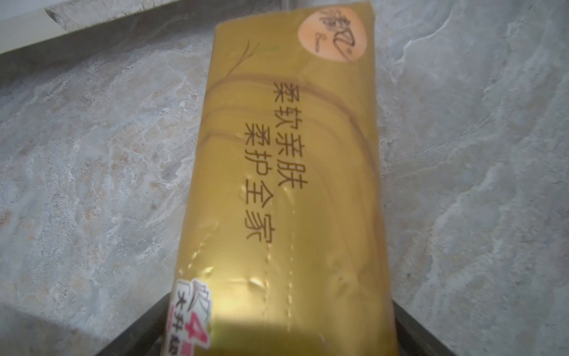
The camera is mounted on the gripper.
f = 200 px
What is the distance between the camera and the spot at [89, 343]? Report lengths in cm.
13.7
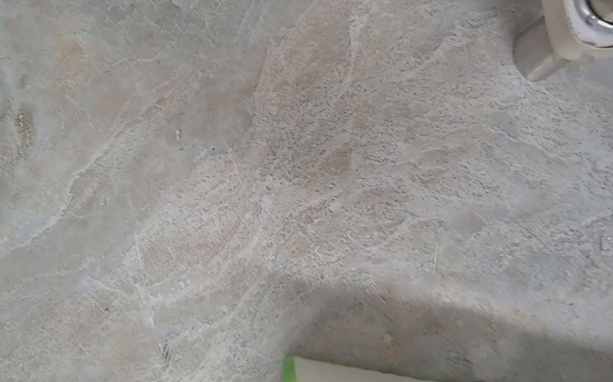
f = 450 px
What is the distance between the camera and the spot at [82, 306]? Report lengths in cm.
24.8
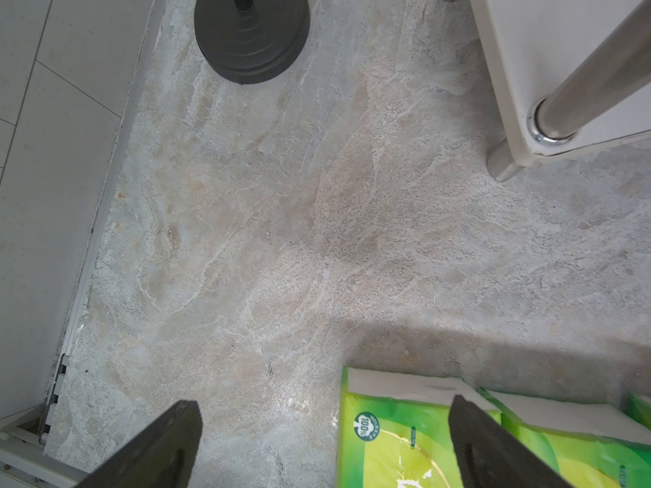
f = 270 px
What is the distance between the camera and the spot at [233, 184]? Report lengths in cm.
26.1
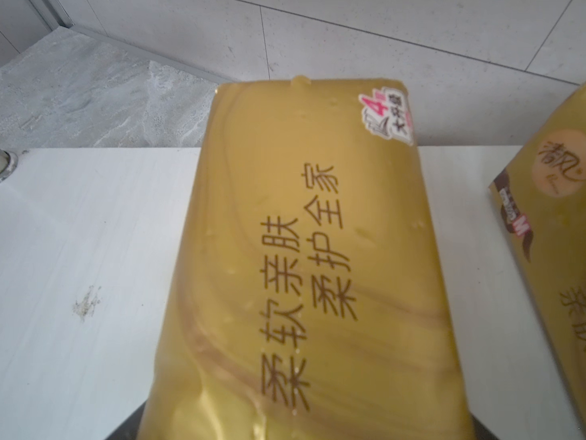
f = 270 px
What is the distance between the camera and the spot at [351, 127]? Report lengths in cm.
8.7
